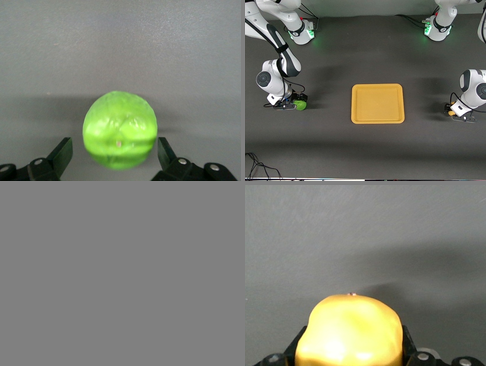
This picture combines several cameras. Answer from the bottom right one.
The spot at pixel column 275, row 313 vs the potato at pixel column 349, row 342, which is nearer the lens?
potato at pixel column 349, row 342
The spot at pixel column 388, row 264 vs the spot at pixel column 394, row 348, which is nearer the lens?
spot at pixel column 394, row 348
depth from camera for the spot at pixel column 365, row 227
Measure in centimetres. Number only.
17.9
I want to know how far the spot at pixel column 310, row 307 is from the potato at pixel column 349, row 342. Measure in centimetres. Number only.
9.1
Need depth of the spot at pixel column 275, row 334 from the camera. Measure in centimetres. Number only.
20.4
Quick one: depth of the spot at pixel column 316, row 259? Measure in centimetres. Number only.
18.8
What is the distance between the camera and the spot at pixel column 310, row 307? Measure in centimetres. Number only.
19.7
